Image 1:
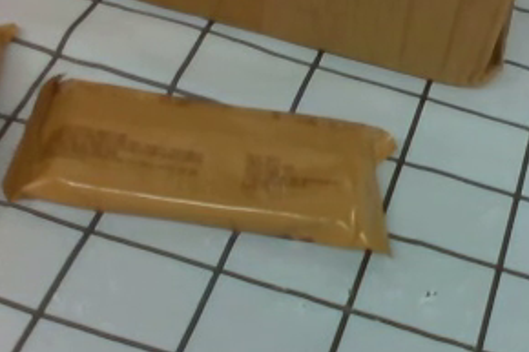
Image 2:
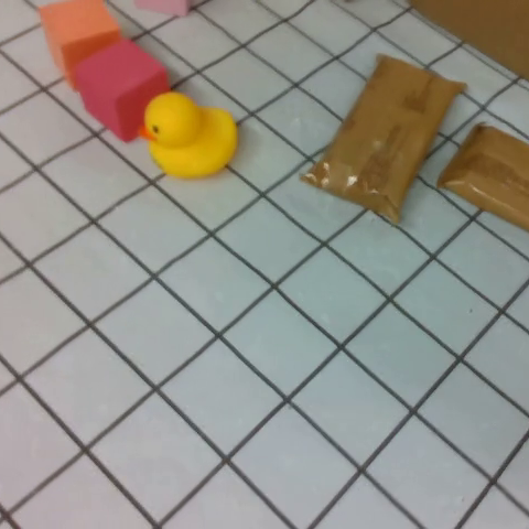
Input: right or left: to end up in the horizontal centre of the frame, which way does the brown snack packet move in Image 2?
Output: left
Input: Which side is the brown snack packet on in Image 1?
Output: left
